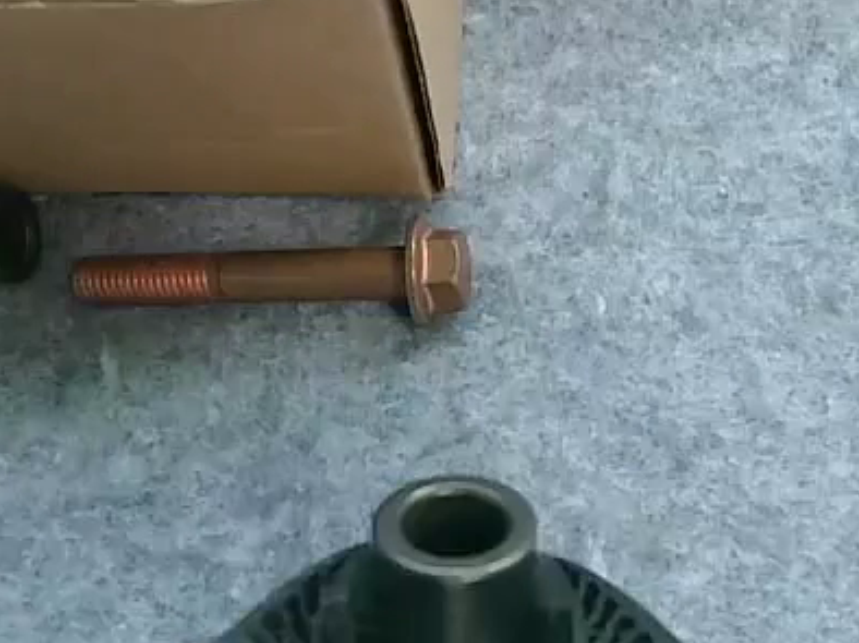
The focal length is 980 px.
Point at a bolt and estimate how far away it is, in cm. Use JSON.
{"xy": [271, 273], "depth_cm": 18.1}
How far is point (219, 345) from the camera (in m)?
0.194
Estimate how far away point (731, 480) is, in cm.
17.9
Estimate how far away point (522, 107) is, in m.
0.205
